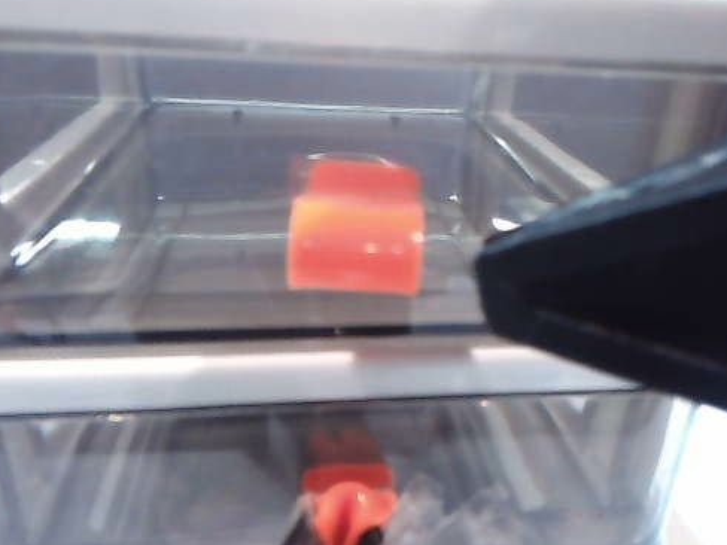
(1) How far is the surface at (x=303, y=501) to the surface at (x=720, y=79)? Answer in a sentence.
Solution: They're about 9.3 cm apart.
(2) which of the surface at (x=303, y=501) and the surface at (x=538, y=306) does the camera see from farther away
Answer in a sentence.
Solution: I think the surface at (x=303, y=501).
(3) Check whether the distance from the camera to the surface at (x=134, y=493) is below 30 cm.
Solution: yes
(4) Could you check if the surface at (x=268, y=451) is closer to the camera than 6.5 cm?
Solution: no
